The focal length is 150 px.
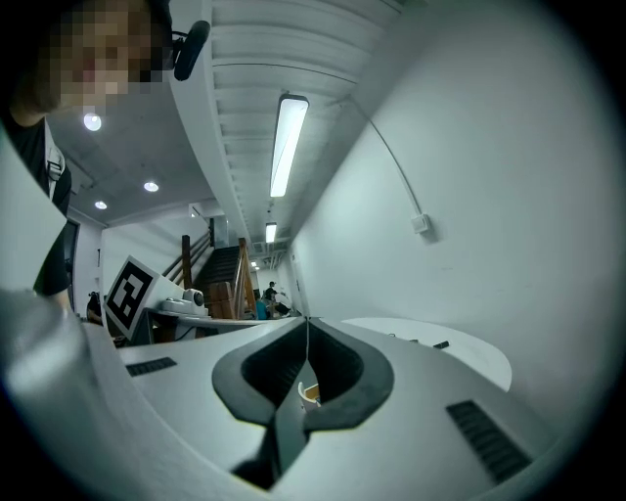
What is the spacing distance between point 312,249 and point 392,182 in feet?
6.102

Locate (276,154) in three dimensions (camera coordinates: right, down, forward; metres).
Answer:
(-0.306, -0.801, 1.141)

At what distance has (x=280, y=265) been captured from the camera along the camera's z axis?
5.441 metres

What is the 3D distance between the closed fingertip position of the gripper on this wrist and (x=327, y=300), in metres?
2.342

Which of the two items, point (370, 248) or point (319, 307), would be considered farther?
point (319, 307)

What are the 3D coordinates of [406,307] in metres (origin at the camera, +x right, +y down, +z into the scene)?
(0.656, 0.422, 0.885)

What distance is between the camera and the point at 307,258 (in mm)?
2962

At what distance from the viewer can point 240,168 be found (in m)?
1.610

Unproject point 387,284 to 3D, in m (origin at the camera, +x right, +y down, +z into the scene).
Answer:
(0.584, 0.287, 1.048)

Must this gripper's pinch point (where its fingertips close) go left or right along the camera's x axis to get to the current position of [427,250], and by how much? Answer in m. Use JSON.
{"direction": "right", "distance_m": 0.661}

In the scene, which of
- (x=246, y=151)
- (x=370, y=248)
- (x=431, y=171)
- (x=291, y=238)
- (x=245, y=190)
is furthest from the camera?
(x=291, y=238)

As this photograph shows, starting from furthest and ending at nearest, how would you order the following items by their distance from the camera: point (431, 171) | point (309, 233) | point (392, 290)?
1. point (309, 233)
2. point (392, 290)
3. point (431, 171)

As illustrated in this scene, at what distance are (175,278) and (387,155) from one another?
12.610 feet

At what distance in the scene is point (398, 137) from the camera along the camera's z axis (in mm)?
722

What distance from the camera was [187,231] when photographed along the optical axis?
3.166m

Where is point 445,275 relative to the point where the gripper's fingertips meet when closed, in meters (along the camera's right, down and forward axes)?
(0.714, 0.098, 0.514)

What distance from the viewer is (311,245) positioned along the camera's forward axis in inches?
103.18

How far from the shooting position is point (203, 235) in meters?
4.242

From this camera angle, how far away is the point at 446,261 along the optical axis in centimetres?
61.1

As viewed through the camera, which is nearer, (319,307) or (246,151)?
(246,151)

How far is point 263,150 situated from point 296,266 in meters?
2.993

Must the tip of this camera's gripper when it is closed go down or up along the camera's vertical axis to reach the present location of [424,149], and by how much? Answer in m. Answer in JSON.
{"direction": "up", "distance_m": 0.580}

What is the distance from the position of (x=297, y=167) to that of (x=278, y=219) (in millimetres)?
1679

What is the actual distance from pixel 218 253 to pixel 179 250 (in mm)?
1841

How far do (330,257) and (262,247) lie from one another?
323.5 cm

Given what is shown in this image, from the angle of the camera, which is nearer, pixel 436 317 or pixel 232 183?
pixel 436 317

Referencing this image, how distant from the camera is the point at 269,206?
271.9cm
